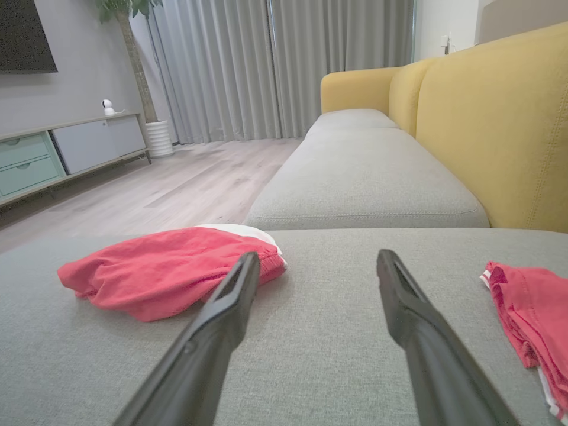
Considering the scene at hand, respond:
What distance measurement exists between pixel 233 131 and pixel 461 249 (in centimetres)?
394.0

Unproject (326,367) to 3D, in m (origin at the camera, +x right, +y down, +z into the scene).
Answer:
(0.034, 0.127, 0.227)

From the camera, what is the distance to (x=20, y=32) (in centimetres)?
222.7

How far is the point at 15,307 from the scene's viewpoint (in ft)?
1.217

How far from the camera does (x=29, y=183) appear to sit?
2010 mm

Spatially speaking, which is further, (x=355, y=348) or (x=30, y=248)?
(x=30, y=248)

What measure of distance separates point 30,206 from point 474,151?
273.8 cm

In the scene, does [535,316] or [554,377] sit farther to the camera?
[535,316]

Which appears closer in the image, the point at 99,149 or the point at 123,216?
the point at 123,216

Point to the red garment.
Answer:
[165, 273]

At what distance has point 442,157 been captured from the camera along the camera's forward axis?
99.5cm

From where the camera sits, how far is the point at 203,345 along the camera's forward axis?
0.069 m

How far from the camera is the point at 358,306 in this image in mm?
283

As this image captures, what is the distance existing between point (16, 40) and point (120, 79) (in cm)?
106.2

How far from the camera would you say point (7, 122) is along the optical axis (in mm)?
2200

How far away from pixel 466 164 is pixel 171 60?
13.186 feet

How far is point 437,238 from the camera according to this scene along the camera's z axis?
1.327ft

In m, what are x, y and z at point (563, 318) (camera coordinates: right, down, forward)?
(0.232, 0.087, 0.208)
